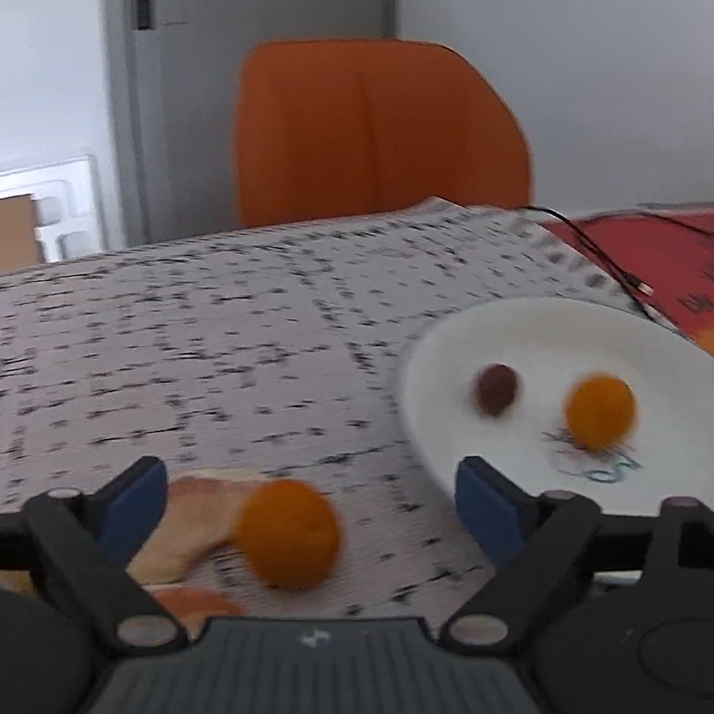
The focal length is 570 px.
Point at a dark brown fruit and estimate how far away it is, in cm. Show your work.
Pixel: (494, 392)
Edges: (483, 412), (507, 366)
Apparent size = sqrt((507 - 483)^2 + (412 - 366)^2) = 52 px
Physical size ≈ 2.7 cm
Distance = focal length * physical size / apparent size = 570 * 2.7 / 52 = 29.6 cm
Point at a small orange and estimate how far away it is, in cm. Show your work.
Pixel: (288, 532)
Edges: (239, 518), (338, 551)
Apparent size = sqrt((338 - 239)^2 + (551 - 518)^2) = 104 px
Physical size ≈ 3.8 cm
Distance = focal length * physical size / apparent size = 570 * 3.8 / 104 = 20.8 cm
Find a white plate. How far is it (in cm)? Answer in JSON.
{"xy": [697, 415], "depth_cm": 25.9}
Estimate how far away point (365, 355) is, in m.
0.332
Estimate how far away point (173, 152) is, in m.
1.539
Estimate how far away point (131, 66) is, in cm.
137.2
